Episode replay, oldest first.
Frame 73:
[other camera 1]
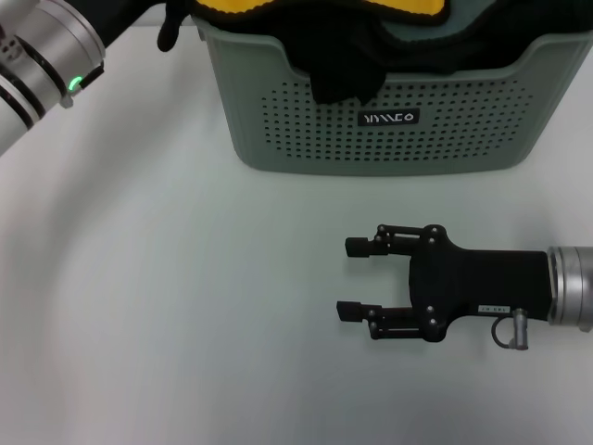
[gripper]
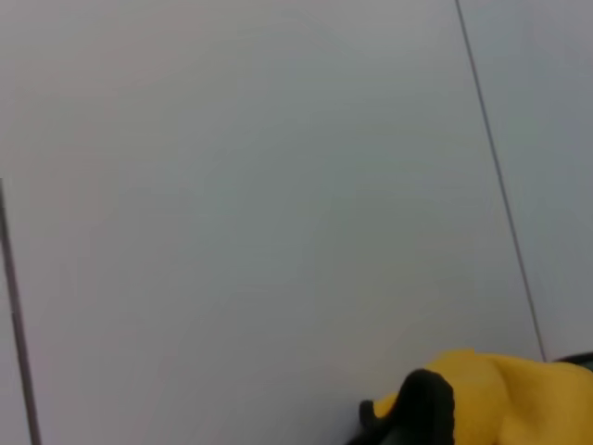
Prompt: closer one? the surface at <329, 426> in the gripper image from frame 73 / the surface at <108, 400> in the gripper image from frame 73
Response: The surface at <108, 400> in the gripper image from frame 73

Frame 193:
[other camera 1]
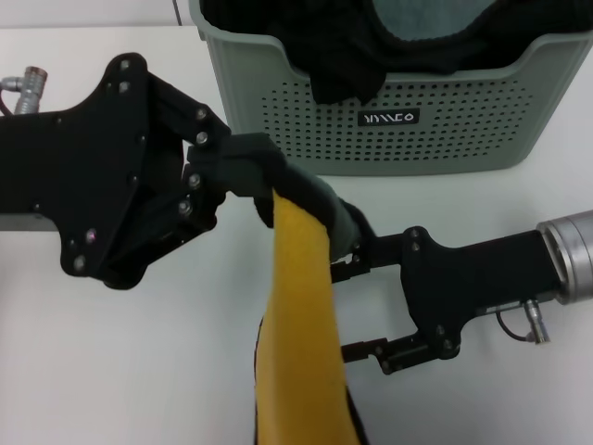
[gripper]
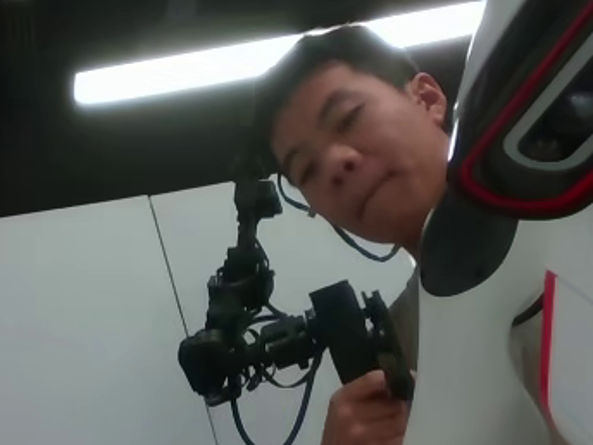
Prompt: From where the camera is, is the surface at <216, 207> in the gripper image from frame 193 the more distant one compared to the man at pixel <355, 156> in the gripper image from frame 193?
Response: Yes

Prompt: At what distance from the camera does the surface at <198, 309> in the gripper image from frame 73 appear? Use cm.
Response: Approximately 35.1 centimeters

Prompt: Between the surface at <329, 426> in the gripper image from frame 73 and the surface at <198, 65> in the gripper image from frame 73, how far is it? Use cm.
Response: Approximately 25.9 centimeters

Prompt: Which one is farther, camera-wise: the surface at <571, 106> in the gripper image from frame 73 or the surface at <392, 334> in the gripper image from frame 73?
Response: The surface at <571, 106> in the gripper image from frame 73

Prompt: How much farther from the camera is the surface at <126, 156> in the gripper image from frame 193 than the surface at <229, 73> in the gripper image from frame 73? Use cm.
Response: 462.3 centimeters

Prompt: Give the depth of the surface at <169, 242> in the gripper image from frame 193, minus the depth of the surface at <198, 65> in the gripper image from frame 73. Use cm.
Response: 121.1 centimeters

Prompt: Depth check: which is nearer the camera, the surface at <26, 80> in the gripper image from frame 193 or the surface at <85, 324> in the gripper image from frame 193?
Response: The surface at <85, 324> in the gripper image from frame 193

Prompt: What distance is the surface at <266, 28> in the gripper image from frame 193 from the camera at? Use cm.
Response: Approximately 453.5 centimeters

